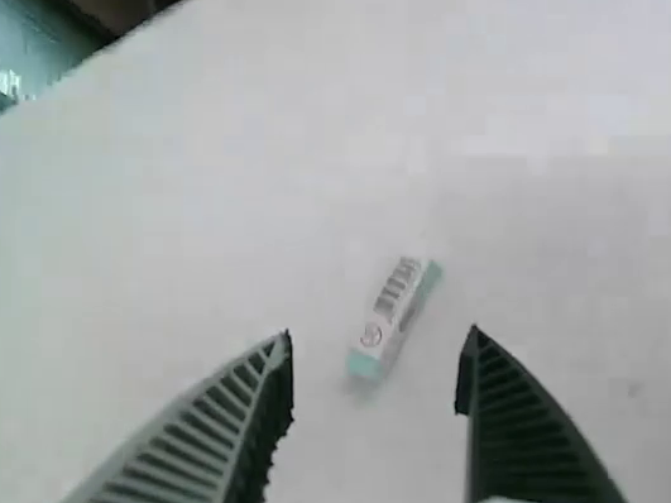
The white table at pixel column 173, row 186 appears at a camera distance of 13 inches.
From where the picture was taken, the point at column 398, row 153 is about 11 inches away.
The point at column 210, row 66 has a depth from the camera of 14 inches.
